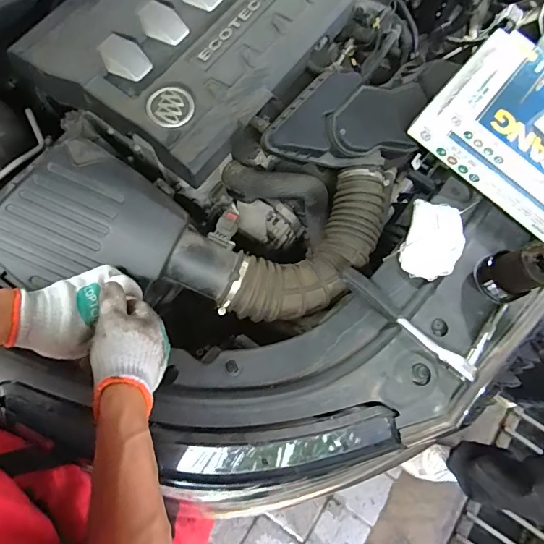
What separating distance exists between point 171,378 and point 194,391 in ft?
0.11

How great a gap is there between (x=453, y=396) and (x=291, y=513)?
872mm

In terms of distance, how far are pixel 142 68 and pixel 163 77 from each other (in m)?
0.04

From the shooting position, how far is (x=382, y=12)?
0.79 metres

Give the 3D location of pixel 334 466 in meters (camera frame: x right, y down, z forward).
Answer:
(0.087, 0.271, 0.604)

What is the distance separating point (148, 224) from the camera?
0.60 m

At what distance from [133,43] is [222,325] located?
523mm

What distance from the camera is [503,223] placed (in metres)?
0.69

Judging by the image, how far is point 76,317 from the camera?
50.7 centimetres

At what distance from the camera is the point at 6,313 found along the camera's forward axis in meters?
0.48

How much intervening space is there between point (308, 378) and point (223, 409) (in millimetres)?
125

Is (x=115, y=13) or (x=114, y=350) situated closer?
(x=114, y=350)

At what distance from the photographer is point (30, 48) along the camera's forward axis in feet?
2.15

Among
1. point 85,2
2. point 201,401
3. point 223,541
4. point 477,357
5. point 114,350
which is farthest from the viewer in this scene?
point 223,541

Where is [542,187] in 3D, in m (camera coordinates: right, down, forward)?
(0.385, -0.122, 0.609)

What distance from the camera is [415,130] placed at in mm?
666

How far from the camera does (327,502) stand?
1310 millimetres

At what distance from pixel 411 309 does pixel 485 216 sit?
20.2 centimetres

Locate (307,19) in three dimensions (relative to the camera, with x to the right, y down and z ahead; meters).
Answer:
(0.060, -0.431, 0.718)

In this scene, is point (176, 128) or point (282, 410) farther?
point (176, 128)

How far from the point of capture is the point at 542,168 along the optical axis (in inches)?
23.64

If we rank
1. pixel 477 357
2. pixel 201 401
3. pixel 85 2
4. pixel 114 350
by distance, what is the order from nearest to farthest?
pixel 114 350
pixel 201 401
pixel 477 357
pixel 85 2

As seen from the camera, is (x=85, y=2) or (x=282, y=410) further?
(x=85, y=2)
